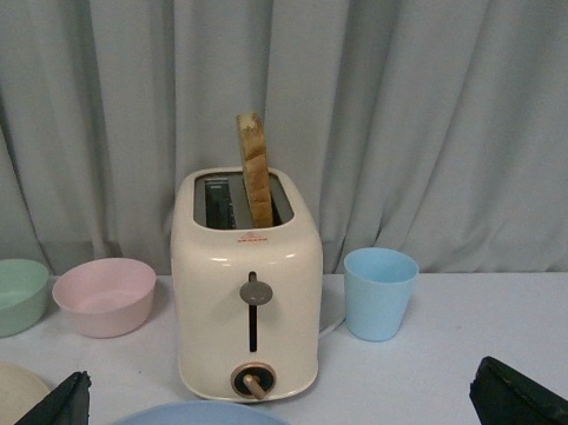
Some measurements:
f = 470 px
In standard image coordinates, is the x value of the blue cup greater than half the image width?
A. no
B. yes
B. yes
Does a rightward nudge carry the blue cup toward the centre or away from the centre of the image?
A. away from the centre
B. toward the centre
A. away from the centre
